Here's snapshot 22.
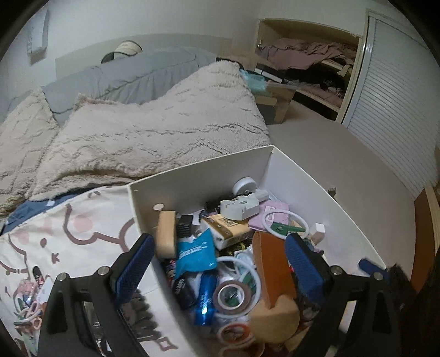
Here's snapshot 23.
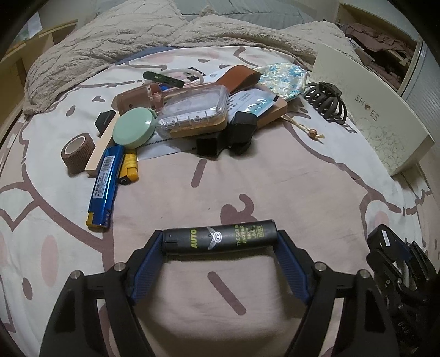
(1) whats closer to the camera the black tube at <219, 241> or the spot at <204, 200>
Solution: The black tube at <219, 241>
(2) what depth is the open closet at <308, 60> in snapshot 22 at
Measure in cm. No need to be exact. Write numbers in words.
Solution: Sixty-nine centimetres
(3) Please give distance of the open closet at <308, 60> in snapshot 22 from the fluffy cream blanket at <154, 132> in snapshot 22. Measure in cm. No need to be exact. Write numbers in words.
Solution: One hundred one centimetres
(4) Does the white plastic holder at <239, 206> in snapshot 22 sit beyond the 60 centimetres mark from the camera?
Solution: No
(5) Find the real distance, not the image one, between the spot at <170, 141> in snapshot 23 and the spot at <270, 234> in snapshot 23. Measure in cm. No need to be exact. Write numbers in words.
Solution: Thirteen centimetres
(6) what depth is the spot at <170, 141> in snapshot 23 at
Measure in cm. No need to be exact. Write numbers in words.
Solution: Sixteen centimetres
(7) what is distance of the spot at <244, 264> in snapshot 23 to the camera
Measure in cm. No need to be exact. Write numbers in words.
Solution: Eleven centimetres
